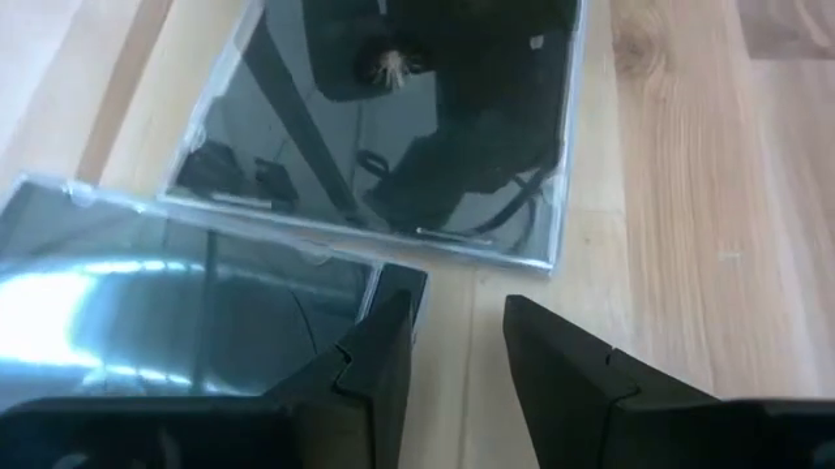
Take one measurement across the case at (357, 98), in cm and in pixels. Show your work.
Physical size: about 12.2 cm
Endpoints: (212, 73), (572, 137)
Size in pixels = sqrt((572 - 212)^2 + (137 - 73)^2) = 366 px
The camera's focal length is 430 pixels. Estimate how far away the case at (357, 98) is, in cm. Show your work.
Depth = focal length * physical size / size in pixels = 430 * 12.2 / 366 = 14.3 cm
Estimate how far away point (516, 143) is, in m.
0.127
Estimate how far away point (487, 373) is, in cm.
10.7
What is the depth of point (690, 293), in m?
0.109
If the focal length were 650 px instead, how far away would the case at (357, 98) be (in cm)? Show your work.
Depth = focal length * physical size / size in pixels = 650 * 12.2 / 366 = 21.7 cm
